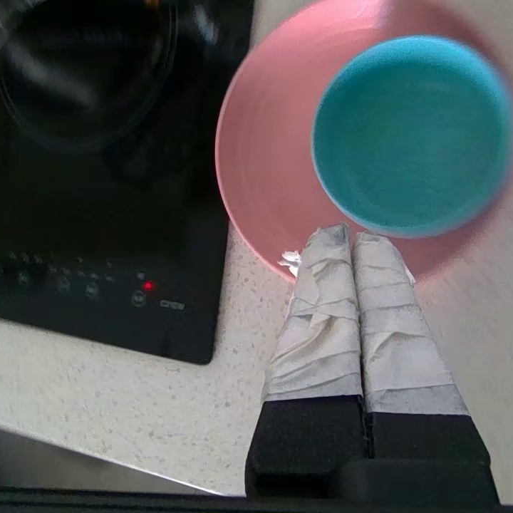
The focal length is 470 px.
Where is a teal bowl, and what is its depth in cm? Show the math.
Position in the image: (415, 115)
Opposite edges: (317, 112), (510, 160)
Size in pixels = sqrt((510 - 317)^2 + (160 - 112)^2) = 199 px
Actual size ≈ 12.0 cm
Distance from the camera = focal length * actual size / size in pixels = 470 * 12.0 / 199 = 28.3 cm
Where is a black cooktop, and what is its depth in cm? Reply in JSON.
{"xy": [76, 162], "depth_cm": 39.5}
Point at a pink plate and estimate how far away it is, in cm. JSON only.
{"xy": [276, 200], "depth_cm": 33.5}
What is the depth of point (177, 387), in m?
0.379
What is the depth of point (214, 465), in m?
0.373
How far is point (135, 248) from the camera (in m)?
0.379
